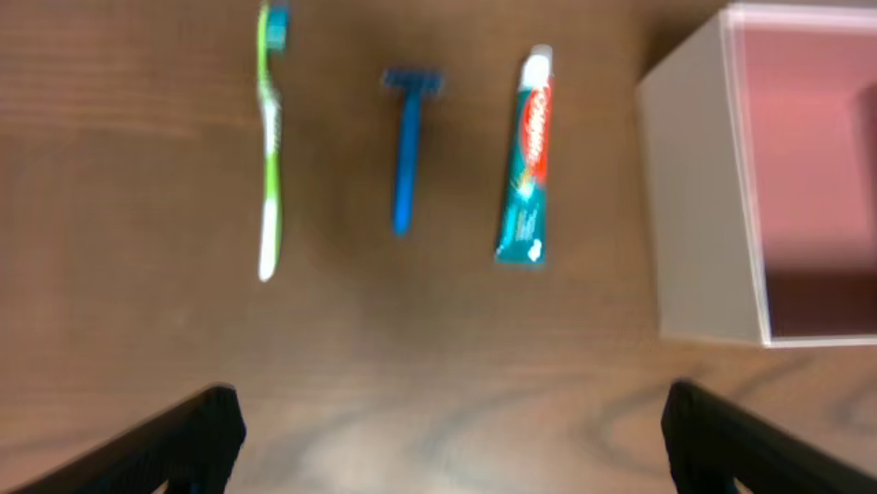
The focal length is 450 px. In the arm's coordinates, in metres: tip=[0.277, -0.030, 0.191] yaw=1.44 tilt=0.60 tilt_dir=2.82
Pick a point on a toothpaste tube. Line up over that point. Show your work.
Toothpaste tube: pixel (522, 233)
Spot straight below the gripper: (402, 338)
Gap right in the picture ≈ 0.079 m
Gap up in the picture ≈ 0.071 m
Picture right, in the arm's axes = (cos(yaw), sin(yaw)) = (cos(1.44), sin(1.44)) = (0.130, 0.991)
Picture up, in the arm's axes = (-sin(yaw), cos(yaw)) = (-0.991, 0.130)
Move = gap right × picture right + gap up × picture up = 0.079 × (0.130, 0.991) + 0.071 × (-0.991, 0.130) = (-0.060, 0.088) m
Target = tip + move = (0.277, -0.030) + (-0.060, 0.088) = (0.217, 0.058) m
Distance to move = √((-0.060)² + 0.088²) = 0.107 m
Lined up already (within 0.02 m)? 0.107 ≥ 0.02, so no
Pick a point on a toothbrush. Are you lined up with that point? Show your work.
Toothbrush: pixel (278, 19)
Spot straight below the gripper: (402, 338)
Gap right in the picture ≈ -0.090 m
Gap up in the picture ≈ 0.217 m
Picture right, in the arm's axes = (cos(yaw), sin(yaw)) = (cos(1.44), sin(1.44)) = (0.130, 0.991)
Picture up, in the arm's axes = (-sin(yaw), cos(yaw)) = (-0.991, 0.130)
Move = gap right × picture right + gap up × picture up = -0.090 × (0.130, 0.991) + 0.217 × (-0.991, 0.130) = (-0.227, -0.061) m
Target = tip + move = (0.277, -0.030) + (-0.227, -0.061) = (0.050, -0.091) m
Distance to move = √((-0.227)² + (-0.061)²) = 0.235 m
Lined up (within 0.02 m)? 0.235 ≥ 0.02, so no
